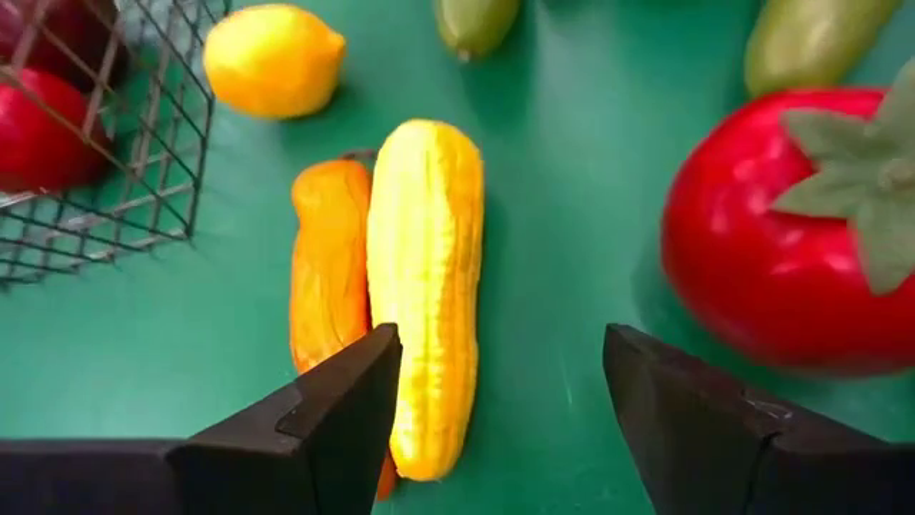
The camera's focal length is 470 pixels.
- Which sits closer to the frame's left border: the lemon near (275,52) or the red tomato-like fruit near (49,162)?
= the red tomato-like fruit
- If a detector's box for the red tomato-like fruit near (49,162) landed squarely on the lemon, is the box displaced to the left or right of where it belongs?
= right
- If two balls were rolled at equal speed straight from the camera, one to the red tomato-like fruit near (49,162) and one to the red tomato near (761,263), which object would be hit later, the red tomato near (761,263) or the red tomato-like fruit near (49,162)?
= the red tomato-like fruit
